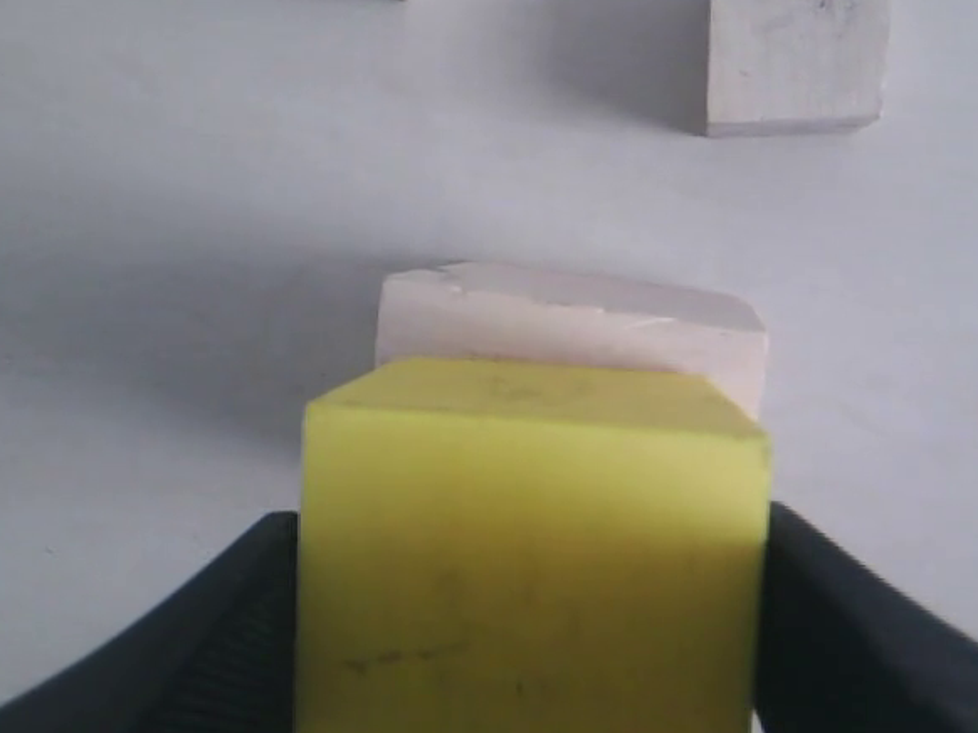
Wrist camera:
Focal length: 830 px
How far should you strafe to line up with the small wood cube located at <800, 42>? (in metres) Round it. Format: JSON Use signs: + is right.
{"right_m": 0.07}
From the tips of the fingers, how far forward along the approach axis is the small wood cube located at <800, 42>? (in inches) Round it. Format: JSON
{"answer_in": 4}
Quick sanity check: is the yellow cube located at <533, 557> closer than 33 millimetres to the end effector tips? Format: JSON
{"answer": true}
